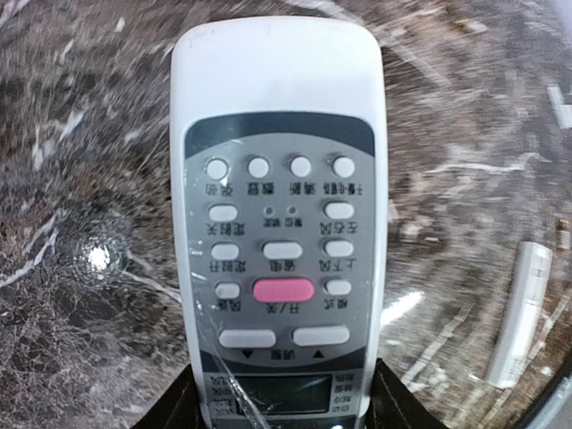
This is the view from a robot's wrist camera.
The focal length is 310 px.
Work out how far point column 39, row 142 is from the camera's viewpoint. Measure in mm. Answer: 142 mm
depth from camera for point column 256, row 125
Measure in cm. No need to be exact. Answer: 7 cm
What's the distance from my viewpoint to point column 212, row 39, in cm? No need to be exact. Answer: 6 cm
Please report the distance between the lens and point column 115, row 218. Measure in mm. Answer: 155 mm
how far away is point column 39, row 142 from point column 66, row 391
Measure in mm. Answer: 157 mm
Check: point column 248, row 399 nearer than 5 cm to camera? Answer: no
